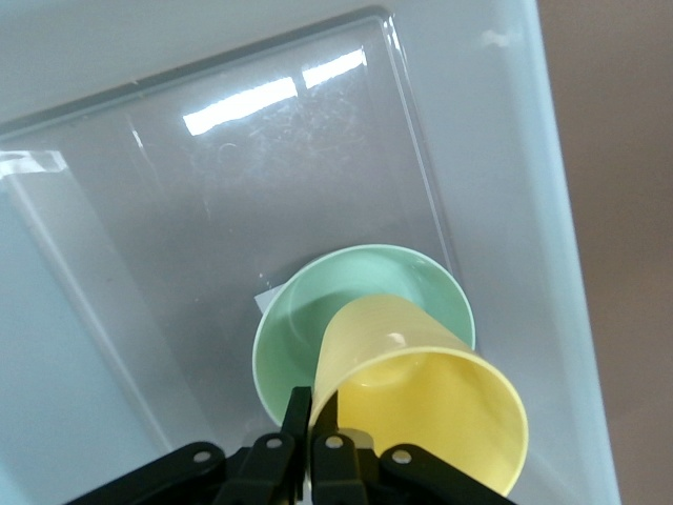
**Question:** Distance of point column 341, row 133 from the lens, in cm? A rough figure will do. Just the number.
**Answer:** 23

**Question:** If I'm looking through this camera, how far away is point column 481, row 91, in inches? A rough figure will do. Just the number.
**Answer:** 9

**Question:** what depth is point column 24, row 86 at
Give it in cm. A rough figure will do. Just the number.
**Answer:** 20

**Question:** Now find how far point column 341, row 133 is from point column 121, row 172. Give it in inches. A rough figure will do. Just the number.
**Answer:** 5

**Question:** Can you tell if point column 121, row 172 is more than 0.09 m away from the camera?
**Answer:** Yes.

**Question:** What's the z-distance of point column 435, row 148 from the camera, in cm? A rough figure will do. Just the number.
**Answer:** 24

